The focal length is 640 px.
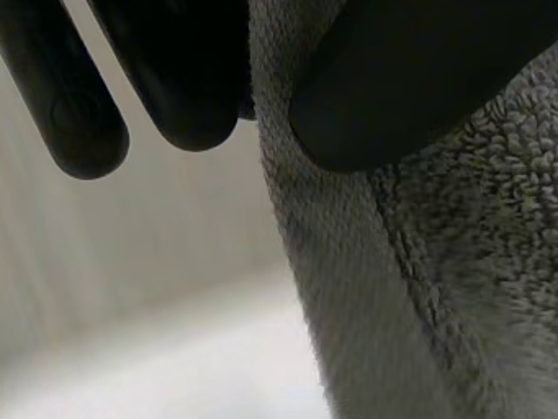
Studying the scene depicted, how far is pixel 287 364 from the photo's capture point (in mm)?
499

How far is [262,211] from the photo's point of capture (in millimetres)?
596

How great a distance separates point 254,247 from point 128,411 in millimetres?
182

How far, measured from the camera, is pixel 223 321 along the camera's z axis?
0.586m

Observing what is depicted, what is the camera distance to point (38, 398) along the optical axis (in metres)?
0.558

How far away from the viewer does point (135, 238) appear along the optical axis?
58.5 cm

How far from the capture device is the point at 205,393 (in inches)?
19.43

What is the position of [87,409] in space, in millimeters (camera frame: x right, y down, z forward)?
(-151, 157, 517)

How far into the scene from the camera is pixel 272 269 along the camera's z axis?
0.613 meters

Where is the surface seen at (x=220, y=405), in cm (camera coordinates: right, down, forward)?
(-4.3, 14.0, 47.6)

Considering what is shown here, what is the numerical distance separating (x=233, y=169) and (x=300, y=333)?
155 millimetres

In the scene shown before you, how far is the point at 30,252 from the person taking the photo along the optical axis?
57.6cm

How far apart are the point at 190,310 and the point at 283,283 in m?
0.091

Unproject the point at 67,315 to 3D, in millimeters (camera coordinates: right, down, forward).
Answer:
(-195, 96, 599)

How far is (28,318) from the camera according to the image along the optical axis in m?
0.595
